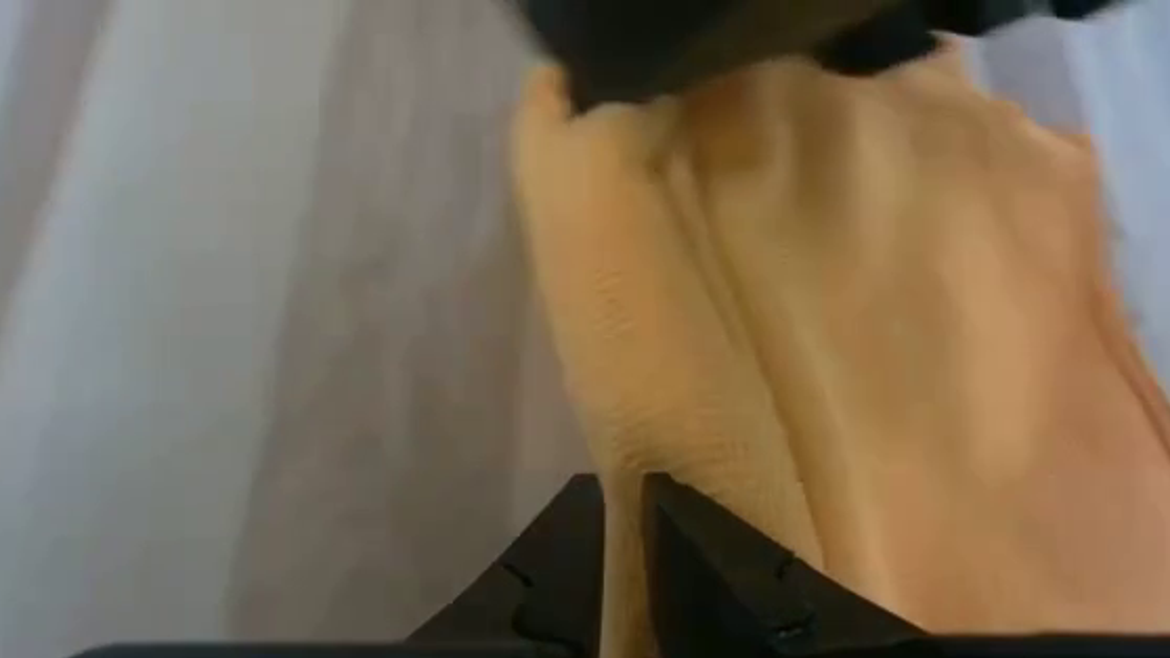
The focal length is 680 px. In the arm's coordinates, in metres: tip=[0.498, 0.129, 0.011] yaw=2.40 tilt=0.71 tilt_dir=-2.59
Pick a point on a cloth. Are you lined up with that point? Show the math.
Cloth: at (843, 344)
Where the gripper would land, going straight down: (586, 511)
Gap right in the picture ≈ 0.056 m
Gap up in the picture ≈ 0.036 m
Picture right, in the arm's axes = (cos(yaw), sin(yaw)) = (cos(2.40), sin(2.40)) = (-0.737, 0.675)
Picture up, in the arm's axes = (-sin(yaw), cos(yaw)) = (-0.675, -0.737)
Move = gap right × picture right + gap up × picture up = 0.056 × (-0.737, 0.675) + 0.036 × (-0.675, -0.737) = (-0.066, 0.011) m
New position = tip + move = (0.498, 0.129) + (-0.066, 0.011) = (0.432, 0.140) m
Distance to move = √((-0.066)² + 0.011²) = 0.067 m
Lined up (within 0.02 m)? 0.067 ≥ 0.02, so no
